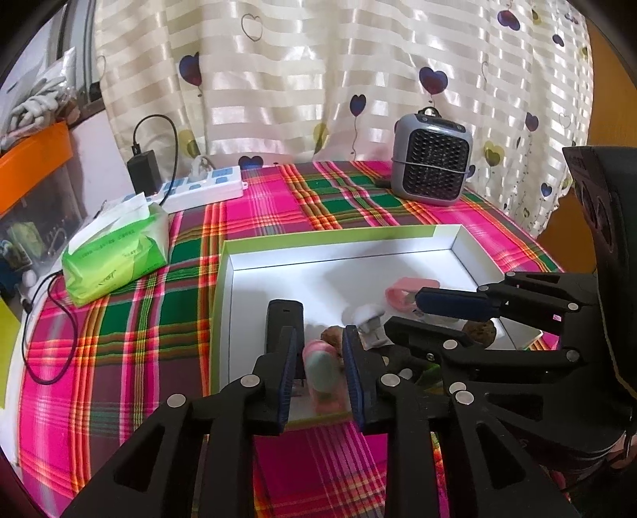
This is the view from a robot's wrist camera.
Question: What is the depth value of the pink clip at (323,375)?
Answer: 11.8 centimeters

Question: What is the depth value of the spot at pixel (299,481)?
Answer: 10.1 centimeters

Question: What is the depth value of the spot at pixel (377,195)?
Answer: 35.0 centimeters

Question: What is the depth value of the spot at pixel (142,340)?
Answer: 16.0 centimeters

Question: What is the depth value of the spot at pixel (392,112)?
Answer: 39.9 centimeters

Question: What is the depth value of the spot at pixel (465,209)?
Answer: 34.5 centimeters

